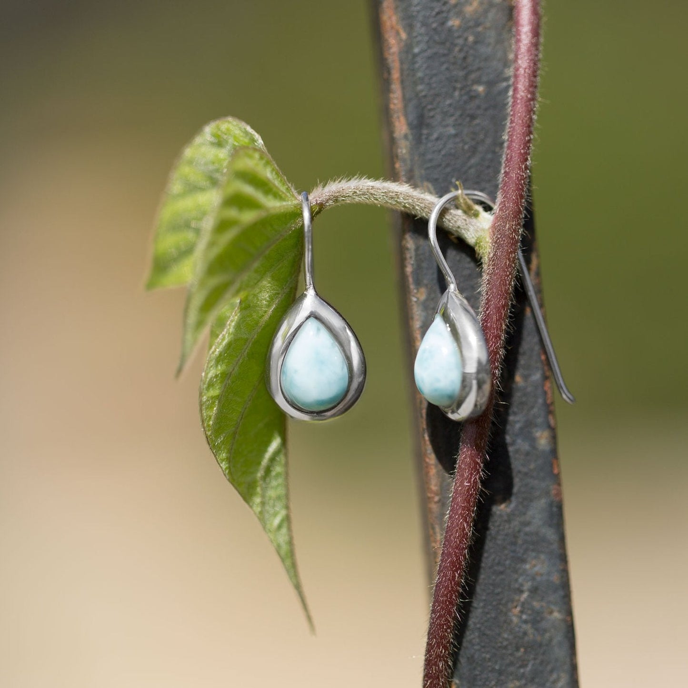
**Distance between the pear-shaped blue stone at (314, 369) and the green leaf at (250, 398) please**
roughly 1.1 centimetres

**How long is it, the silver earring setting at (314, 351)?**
roughly 2.4 centimetres

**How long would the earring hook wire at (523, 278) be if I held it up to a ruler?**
roughly 2.7 centimetres

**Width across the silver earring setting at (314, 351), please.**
roughly 1.0 centimetres

